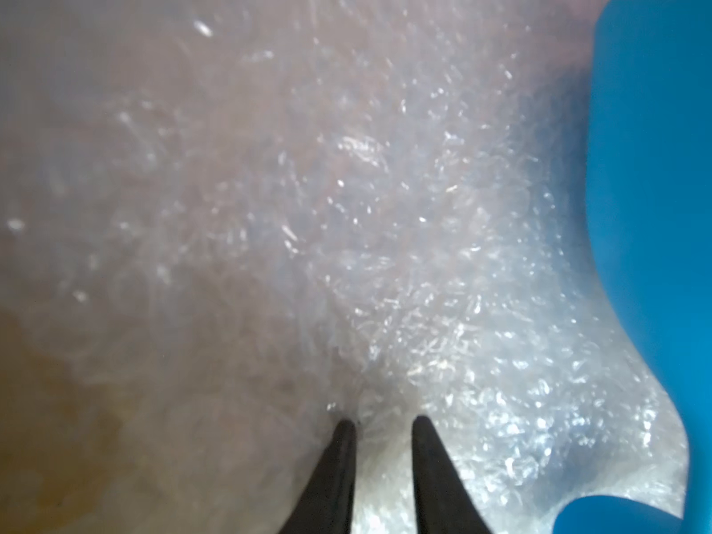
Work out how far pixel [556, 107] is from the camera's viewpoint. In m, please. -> 0.100
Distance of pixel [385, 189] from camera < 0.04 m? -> no
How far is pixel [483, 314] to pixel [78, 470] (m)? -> 0.118
